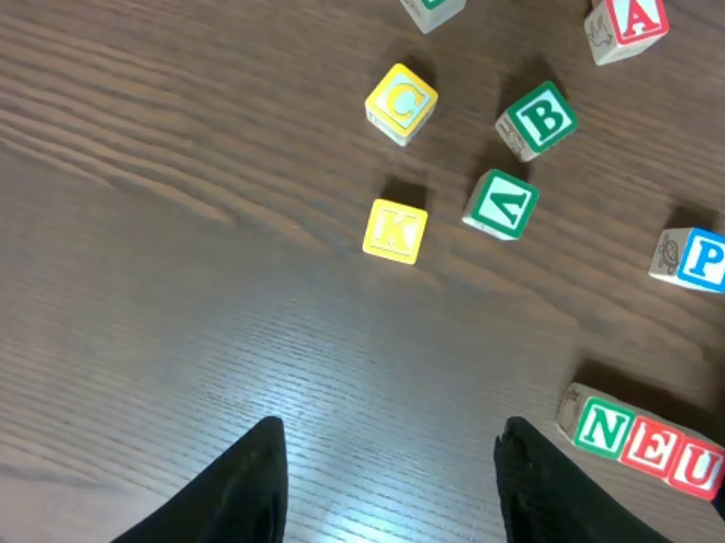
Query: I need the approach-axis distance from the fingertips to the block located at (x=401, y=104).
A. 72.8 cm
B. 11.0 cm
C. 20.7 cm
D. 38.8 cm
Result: C. 20.7 cm
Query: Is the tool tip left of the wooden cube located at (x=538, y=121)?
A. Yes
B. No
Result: A. Yes
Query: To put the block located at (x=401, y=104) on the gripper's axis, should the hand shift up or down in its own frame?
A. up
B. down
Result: A. up
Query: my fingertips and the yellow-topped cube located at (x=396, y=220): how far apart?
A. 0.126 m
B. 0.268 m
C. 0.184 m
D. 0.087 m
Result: C. 0.184 m
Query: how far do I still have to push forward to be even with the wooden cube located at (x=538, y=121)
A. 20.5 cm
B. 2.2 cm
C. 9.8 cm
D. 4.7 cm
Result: A. 20.5 cm
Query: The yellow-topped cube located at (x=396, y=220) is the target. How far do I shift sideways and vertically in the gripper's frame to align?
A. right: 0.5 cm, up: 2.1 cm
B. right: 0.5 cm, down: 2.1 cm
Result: B. right: 0.5 cm, down: 2.1 cm
